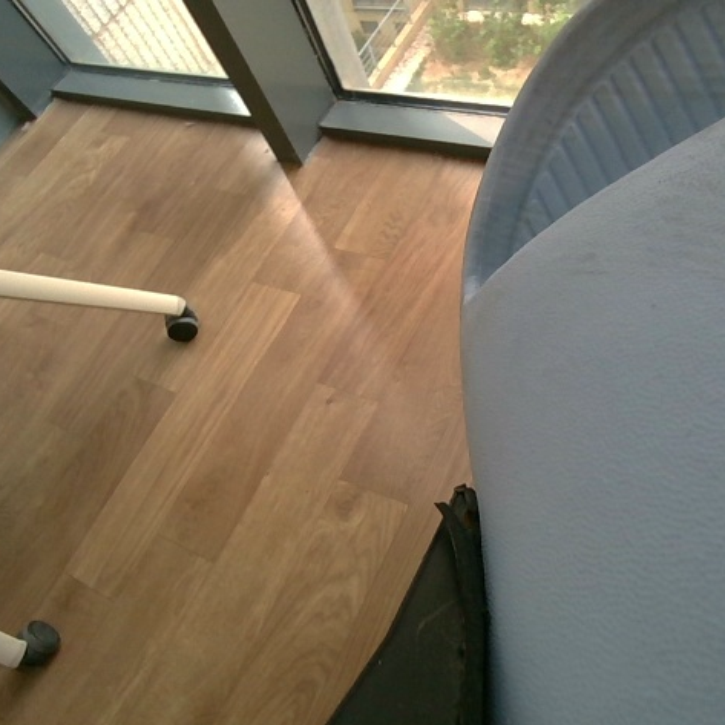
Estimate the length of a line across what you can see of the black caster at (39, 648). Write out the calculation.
Actual size: about 5.4 cm
Edges: (39, 621), (39, 665)
Apparent size = 665 - 621 = 44 px
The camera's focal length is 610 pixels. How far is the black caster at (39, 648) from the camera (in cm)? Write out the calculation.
Depth = focal length * actual size / apparent size = 610 * 5.4 / 44 = 74.9 cm
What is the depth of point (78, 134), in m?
1.418
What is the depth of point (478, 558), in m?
0.072
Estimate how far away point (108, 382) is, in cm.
97.9
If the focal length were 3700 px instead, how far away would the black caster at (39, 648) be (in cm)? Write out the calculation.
Depth = focal length * actual size / apparent size = 3700 * 5.4 / 44 = 454.1 cm
